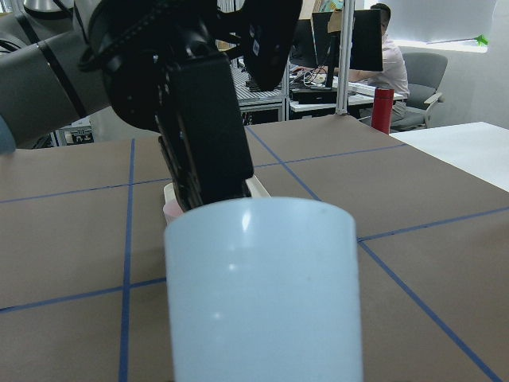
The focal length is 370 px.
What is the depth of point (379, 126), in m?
1.305
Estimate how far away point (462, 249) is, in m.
0.619
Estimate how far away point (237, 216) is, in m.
0.145
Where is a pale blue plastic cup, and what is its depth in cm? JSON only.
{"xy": [262, 270], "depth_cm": 13.9}
